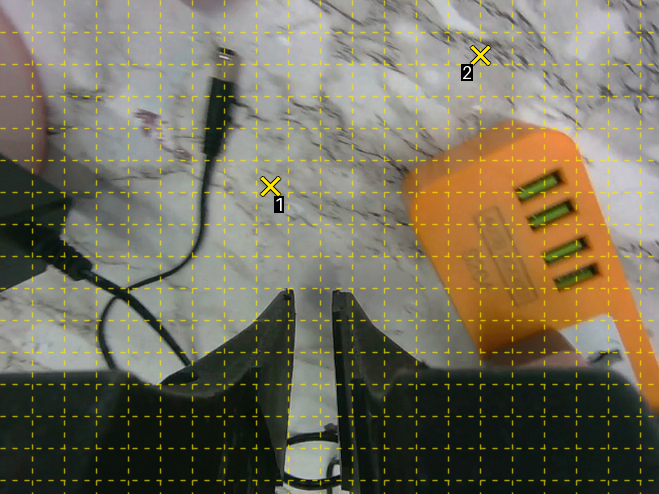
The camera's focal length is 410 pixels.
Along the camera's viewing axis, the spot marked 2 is 13 cm out.
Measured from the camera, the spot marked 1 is 15 cm away.
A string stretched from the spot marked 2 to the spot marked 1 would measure 8 cm.
